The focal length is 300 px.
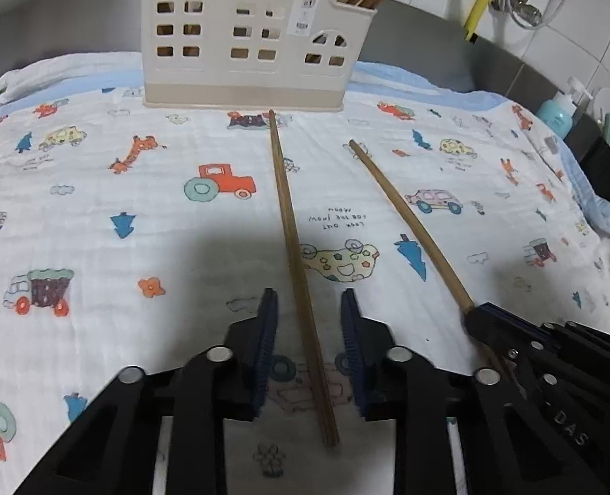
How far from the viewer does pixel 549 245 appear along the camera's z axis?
0.227 m

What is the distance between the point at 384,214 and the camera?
0.195 metres

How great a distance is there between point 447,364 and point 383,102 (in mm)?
283

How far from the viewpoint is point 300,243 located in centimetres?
16.8

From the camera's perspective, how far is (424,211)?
0.208 metres

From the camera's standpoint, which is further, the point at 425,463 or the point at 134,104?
the point at 134,104

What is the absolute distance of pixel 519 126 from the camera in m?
0.373

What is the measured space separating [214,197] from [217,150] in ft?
0.149

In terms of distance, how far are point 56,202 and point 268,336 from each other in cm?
16.7

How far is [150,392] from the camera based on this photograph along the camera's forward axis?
0.069m

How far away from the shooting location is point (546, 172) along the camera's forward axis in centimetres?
32.7

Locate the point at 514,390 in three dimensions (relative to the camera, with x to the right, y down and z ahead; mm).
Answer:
(58, 42, 61)

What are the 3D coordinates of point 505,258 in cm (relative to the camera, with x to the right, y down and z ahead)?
(16.2, 1.3, 20.1)

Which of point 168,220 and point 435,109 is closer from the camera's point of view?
point 168,220

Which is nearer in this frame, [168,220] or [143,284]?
[143,284]

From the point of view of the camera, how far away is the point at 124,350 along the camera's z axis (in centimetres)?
11.4

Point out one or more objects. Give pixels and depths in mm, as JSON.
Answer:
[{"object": "white cloth", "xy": [89, 210], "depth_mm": 147}, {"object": "cream utensil holder", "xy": [248, 40], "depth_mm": 184}]

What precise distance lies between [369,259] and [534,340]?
10.8 cm
